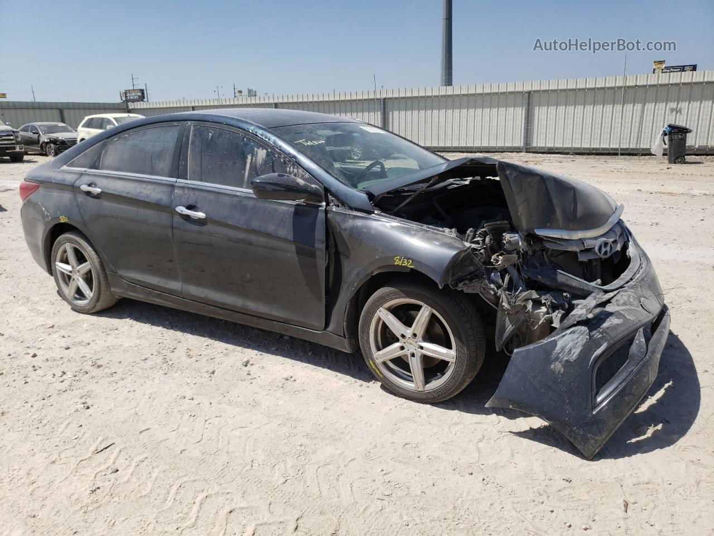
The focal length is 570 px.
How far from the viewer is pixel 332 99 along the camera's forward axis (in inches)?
1012

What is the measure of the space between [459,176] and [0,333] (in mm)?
3864

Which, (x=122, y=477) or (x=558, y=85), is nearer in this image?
(x=122, y=477)

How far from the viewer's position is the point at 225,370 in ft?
12.8

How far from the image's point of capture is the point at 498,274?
10.4 ft

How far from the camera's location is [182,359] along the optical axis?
410 centimetres

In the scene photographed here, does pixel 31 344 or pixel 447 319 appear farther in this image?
pixel 31 344

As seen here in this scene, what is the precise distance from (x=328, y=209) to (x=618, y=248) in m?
1.92

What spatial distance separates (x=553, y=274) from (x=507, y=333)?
0.45m

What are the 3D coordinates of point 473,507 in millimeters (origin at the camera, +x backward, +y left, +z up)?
(-2539, -522, -1067)

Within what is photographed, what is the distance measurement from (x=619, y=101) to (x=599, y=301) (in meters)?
18.7

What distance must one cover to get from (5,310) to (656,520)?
528 cm

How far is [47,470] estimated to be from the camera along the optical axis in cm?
285

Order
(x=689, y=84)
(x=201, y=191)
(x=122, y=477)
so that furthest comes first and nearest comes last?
1. (x=689, y=84)
2. (x=201, y=191)
3. (x=122, y=477)

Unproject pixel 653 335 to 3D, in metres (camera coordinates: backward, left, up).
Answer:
(-3.26, -1.70, -0.39)

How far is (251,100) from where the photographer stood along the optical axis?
27.8 metres

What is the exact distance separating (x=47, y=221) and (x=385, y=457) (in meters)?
3.69

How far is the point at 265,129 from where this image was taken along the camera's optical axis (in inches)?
152

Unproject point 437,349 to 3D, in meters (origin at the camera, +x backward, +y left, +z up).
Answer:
(-3.23, -0.46, -0.46)

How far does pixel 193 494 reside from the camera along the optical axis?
2.65 m

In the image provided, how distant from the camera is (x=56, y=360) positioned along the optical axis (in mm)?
4094

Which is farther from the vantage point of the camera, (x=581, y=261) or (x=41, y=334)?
(x=41, y=334)

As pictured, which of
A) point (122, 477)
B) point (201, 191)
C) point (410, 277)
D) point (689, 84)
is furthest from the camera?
point (689, 84)
